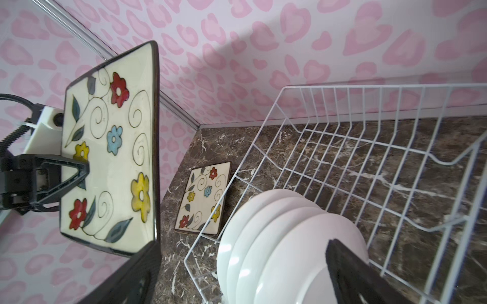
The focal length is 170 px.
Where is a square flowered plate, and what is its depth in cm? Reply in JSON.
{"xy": [113, 148], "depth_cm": 21.7}
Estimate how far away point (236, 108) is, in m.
0.625
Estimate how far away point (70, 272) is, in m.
0.600
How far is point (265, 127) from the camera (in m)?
0.575
